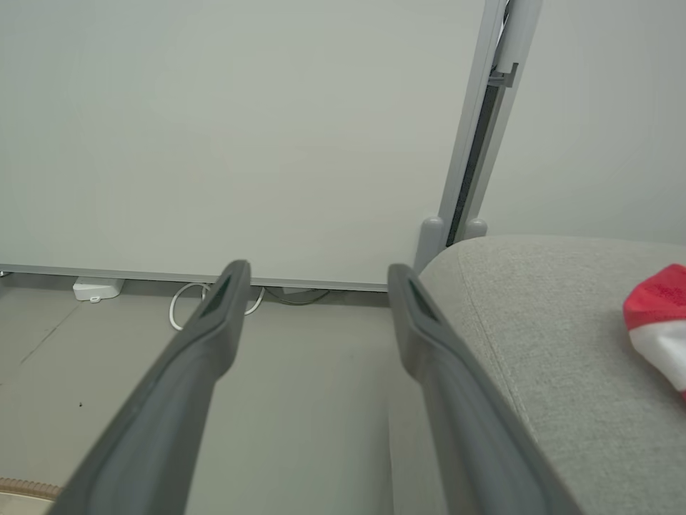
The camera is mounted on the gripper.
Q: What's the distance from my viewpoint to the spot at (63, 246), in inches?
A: I'd estimate 26.8 in.
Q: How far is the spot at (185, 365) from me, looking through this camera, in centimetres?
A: 7.0 cm, roughly.
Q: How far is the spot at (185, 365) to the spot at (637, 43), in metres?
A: They're about 0.719 m apart.
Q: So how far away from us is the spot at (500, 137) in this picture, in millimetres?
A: Roughly 584 mm.
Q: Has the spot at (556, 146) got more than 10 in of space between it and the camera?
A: Yes
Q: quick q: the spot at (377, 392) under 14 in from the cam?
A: No
